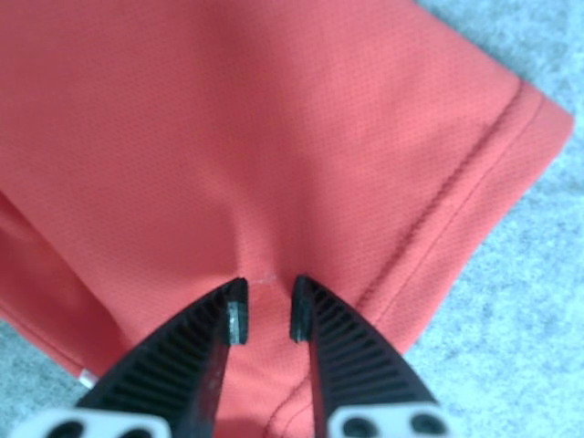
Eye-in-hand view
- Camera-to-red fabric at [275, 137] range?
- 0.123 m
- Range to point [44, 377]?
- 0.151 m
- Tell me how far into the scene point [457, 248] sits, measured from the camera.
- 0.129 m
- delta depth point [370, 318] vs point [168, 417]?
- 0.056 m
- How far back from the lens is point [30, 225]?
- 0.131 m
- Point [274, 47] is how far from the camera?
- 0.114 m
- how far away is point [553, 57] from the camera in this shot
- 0.122 m
